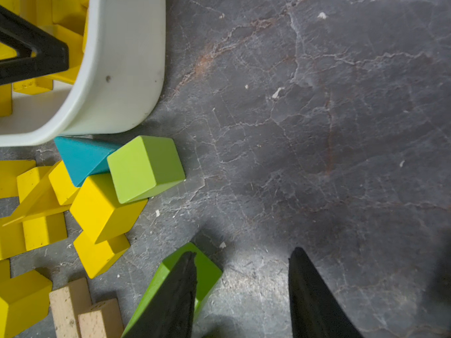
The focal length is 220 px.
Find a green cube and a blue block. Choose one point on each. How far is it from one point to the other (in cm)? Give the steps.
Green cube: at (146, 168), depth ≈ 12.9 cm
Blue block: at (83, 152), depth ≈ 14.7 cm
Difference across the image ≈ 4.9 cm
Depth difference = 14.7 − 12.9 = 1.8 cm
Straight-line distance = √(difference across the image² + depth difference²) = √(4.9² + 1.8²) = 5.2 cm
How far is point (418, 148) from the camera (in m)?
0.111
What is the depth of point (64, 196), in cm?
15.9
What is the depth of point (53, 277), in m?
0.197
